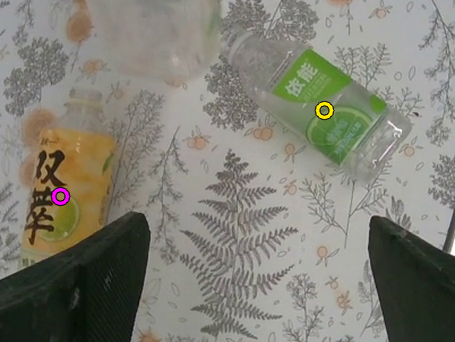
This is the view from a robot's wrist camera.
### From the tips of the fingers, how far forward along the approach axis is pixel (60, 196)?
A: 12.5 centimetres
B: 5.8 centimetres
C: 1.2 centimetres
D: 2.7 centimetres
A

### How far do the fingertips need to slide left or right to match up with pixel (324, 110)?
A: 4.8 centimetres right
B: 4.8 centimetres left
A

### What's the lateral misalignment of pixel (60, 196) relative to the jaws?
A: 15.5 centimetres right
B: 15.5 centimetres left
B

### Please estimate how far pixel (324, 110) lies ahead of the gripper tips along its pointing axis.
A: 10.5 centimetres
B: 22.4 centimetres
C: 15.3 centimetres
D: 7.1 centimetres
C

